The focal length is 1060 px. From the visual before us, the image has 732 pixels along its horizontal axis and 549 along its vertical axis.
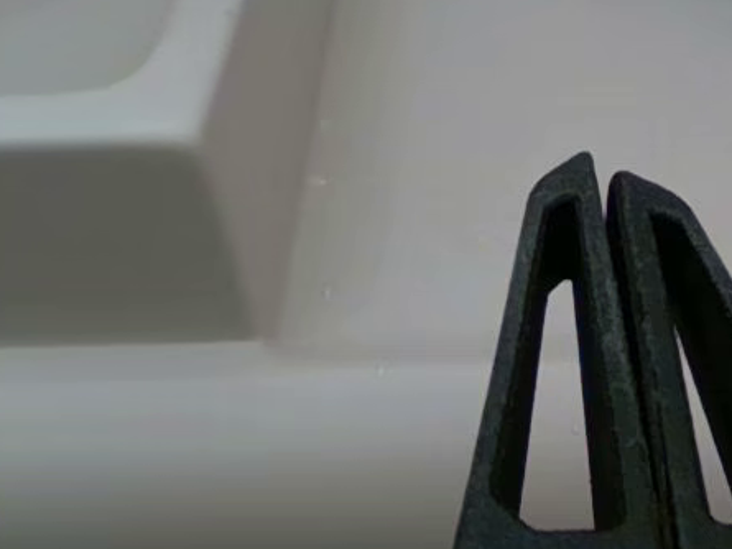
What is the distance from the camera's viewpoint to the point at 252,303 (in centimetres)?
23.2

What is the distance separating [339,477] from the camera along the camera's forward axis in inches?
8.34

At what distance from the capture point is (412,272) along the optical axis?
0.25m

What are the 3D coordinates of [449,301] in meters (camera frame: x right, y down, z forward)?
(0.020, 0.006, 0.243)

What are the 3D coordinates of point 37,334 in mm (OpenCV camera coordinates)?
(-68, 13, 239)

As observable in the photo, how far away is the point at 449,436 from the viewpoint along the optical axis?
0.689 feet

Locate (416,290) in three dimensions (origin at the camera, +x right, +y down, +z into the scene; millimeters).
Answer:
(12, 4, 247)

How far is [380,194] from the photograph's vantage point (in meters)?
0.27

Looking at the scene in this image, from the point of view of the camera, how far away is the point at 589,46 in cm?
31.0

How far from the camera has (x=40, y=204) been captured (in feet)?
0.70

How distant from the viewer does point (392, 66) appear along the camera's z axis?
31.2 cm

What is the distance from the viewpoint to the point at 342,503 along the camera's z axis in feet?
0.69
